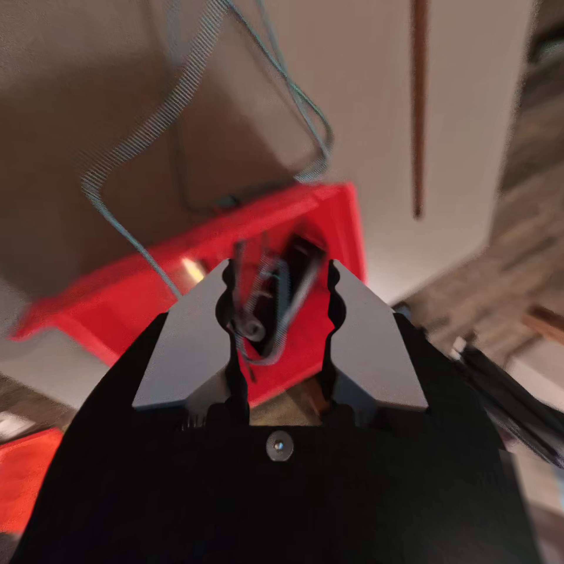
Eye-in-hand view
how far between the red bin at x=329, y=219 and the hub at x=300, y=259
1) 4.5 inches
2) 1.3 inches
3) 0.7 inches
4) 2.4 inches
4
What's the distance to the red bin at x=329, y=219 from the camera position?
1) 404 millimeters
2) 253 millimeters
2
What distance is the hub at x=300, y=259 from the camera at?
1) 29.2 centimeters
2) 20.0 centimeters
1
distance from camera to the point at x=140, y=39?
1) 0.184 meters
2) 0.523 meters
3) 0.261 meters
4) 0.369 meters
1
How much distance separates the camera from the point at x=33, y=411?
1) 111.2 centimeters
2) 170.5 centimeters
1
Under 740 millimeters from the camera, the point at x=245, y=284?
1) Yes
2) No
1
